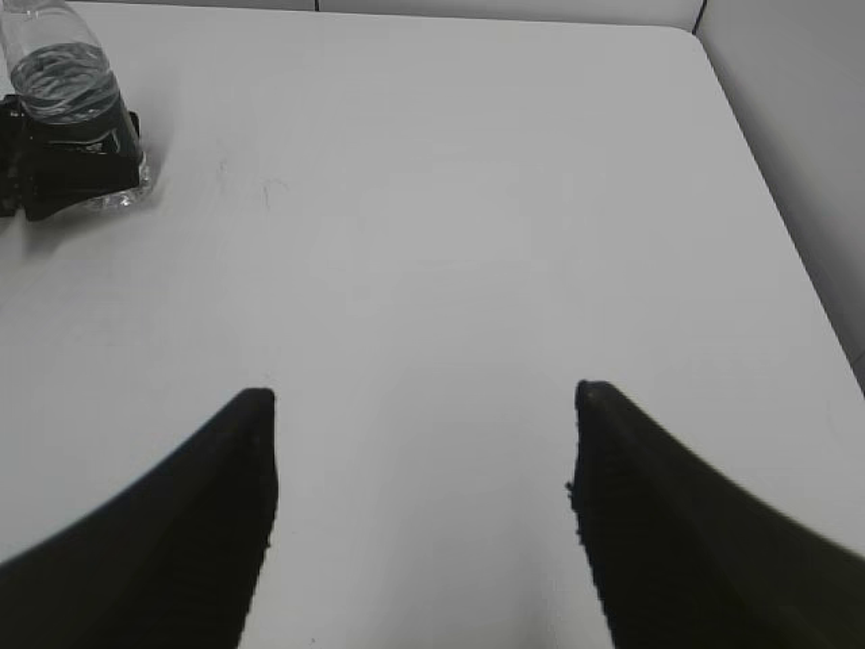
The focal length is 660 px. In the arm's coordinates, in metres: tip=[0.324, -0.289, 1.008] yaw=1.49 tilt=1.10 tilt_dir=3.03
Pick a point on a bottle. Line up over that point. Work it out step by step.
Bottle: at (65, 76)
Where the gripper would land: below the image
Error right in the image ~ -0.209 m
Error up in the image ~ 0.312 m
Image right, in the arm's axes = (cos(yaw), sin(yaw)) = (cos(1.49), sin(1.49)) = (0.081, 0.997)
Image up, in the arm's axes = (-sin(yaw), cos(yaw)) = (-0.997, 0.081)
Move = error right * image right + error up * image up = -0.209 * (0.081, 0.997) + 0.312 * (-0.997, 0.081) = (-0.328, -0.183) m
Goal = tip + move = (0.324, -0.289) + (-0.328, -0.183) = (-0.004, -0.472) m
Distance to move = sqrt((-0.328)**2 + (-0.183)**2) = 0.376 m
Lined up to begin with (within 0.02 m)? 0.376 >= 0.02, so no
